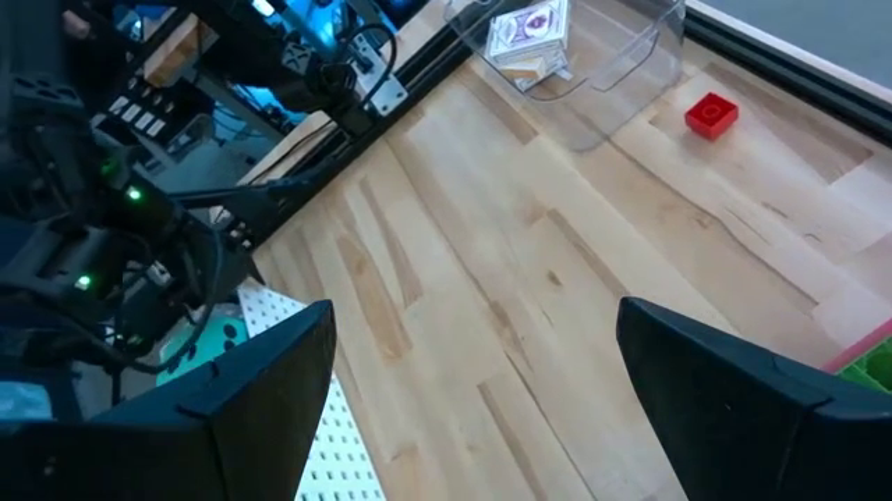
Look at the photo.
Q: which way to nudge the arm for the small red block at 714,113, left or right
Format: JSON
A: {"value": "right"}
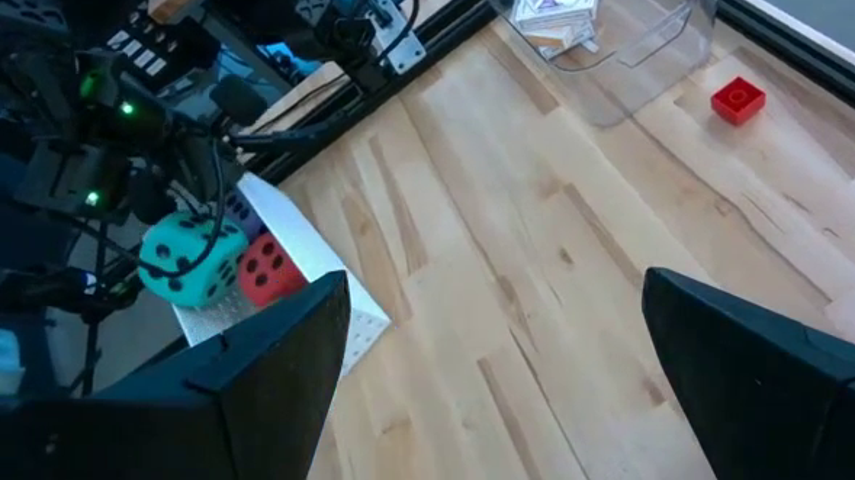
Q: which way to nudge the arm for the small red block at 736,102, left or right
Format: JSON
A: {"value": "right"}
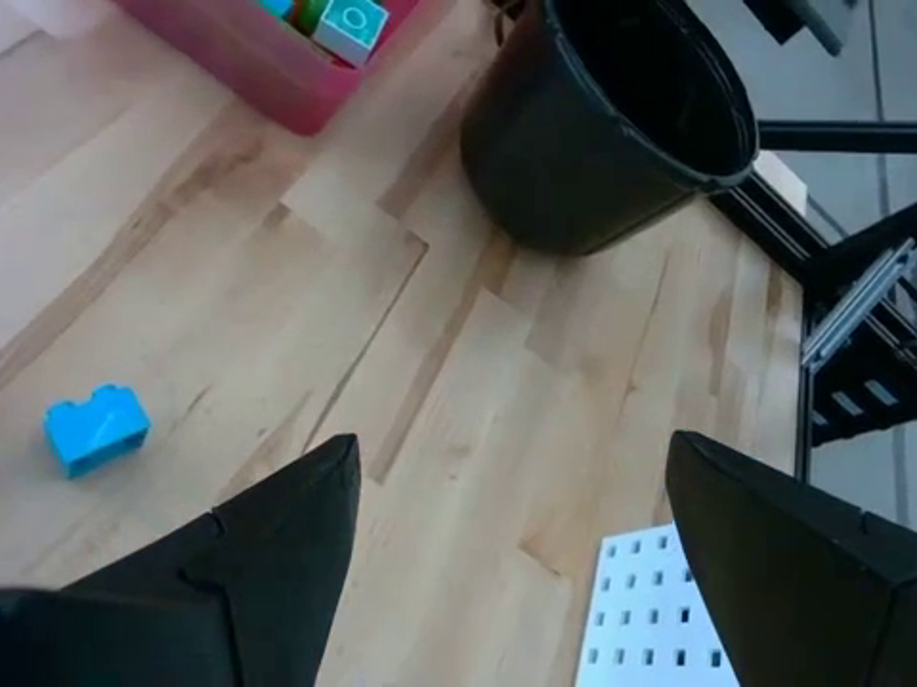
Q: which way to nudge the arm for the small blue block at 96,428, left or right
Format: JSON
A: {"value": "left"}
